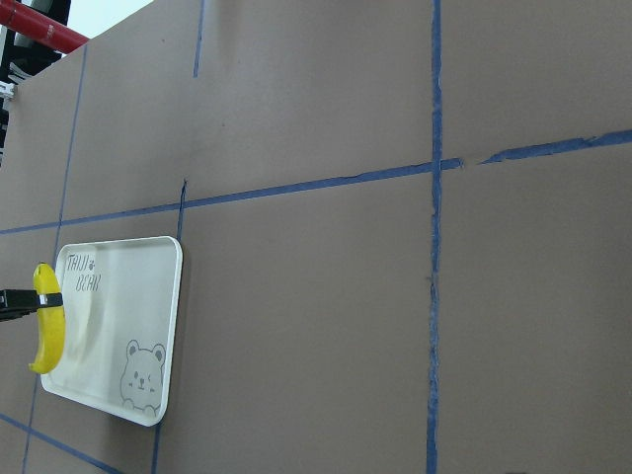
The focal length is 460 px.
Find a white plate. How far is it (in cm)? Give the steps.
Position in the image: (119, 285)
Edges: (102, 409), (121, 240)
Span in pixels = sqrt((121 - 102)^2 + (409 - 240)^2) = 170 px
True span ≈ 26.8 cm
Distance from the camera = focal length * true span / span in pixels = 460 * 26.8 / 170 = 72.5 cm
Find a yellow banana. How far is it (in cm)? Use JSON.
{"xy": [51, 320], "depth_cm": 70.9}
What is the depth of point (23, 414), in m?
0.886
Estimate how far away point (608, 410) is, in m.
0.329
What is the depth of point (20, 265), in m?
1.015
